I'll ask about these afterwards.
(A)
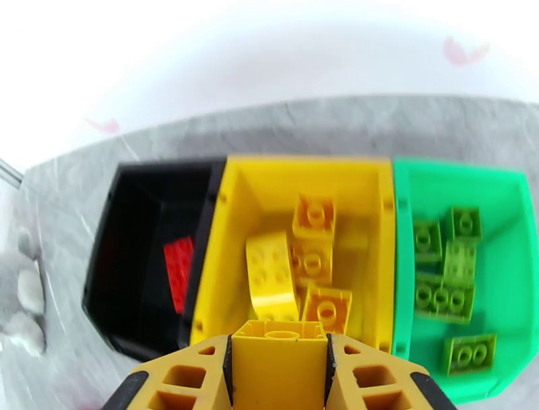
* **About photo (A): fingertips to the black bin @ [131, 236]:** 220 millimeters
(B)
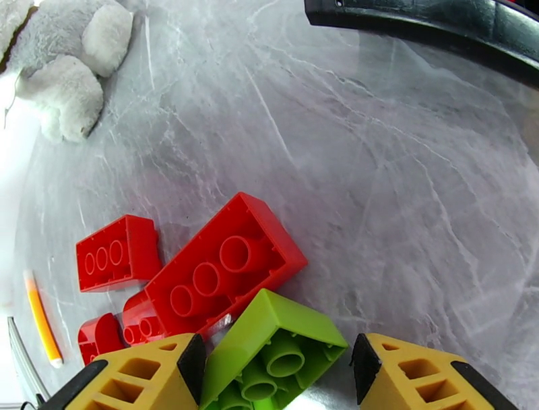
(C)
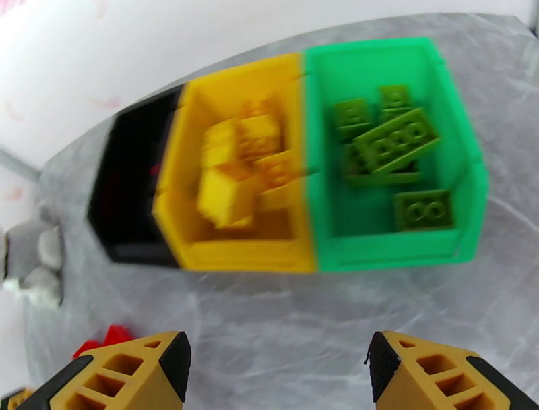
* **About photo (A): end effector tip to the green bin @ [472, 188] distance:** 181 millimeters
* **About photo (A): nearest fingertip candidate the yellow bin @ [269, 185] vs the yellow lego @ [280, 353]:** the yellow lego
